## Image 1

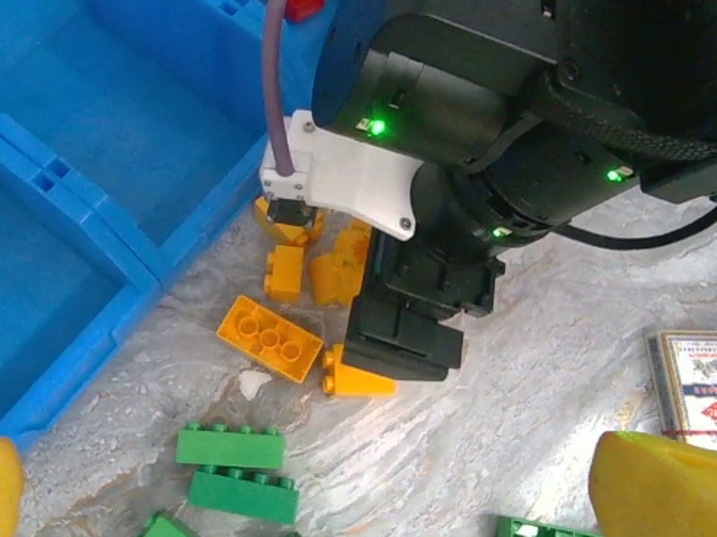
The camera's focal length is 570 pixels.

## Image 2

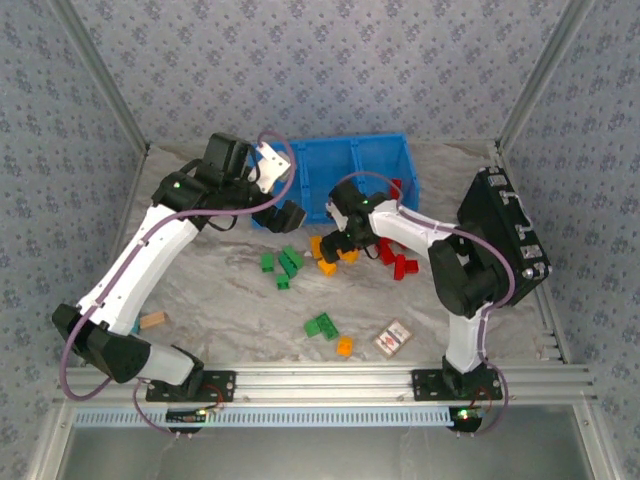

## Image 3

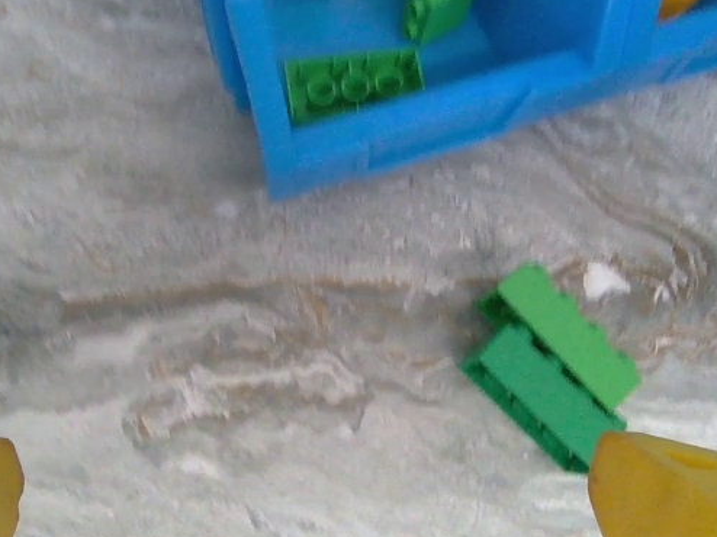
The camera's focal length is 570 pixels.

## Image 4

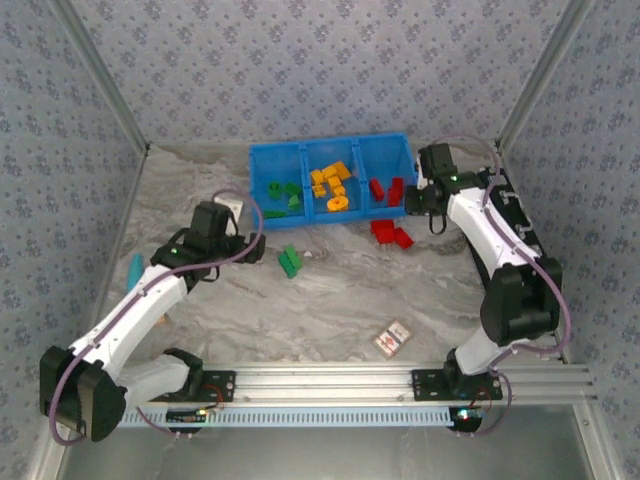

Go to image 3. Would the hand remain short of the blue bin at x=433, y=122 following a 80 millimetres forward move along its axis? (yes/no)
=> Yes.
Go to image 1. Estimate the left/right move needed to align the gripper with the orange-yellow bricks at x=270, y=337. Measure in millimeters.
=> left 20
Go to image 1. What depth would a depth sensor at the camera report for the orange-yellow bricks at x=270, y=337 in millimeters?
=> 376
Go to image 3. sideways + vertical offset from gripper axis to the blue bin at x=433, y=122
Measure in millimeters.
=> right 53, up 20
